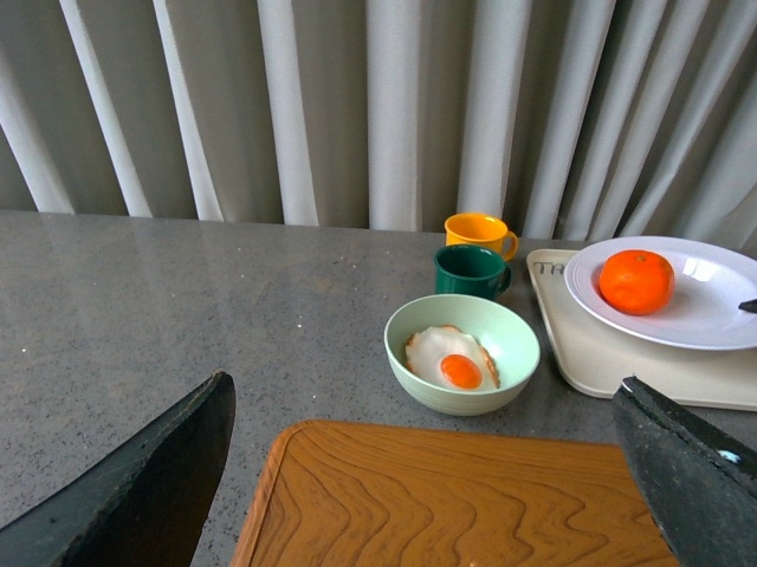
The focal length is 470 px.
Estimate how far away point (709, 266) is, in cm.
55.4
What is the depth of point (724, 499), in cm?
7.1
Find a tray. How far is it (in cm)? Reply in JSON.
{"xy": [595, 354], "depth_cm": 47.1}
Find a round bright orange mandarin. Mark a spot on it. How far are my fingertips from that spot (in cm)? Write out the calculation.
Where the fingertips would meet: pixel (419, 389), depth ≈ 10.2 cm
Round bright orange mandarin: pixel (636, 278), depth ≈ 48.8 cm
Forward = object depth − fingertip depth = 48.8 − 10.2 = 38.6 cm
Right of the fingertips ≈ 26.1 cm
Down from the fingertips ≈ -3.4 cm
Total distance = √(forward² + right² + down²) = √(38.6² + 26.1² + (-3.4)²) = 46.7 cm
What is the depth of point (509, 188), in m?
0.676
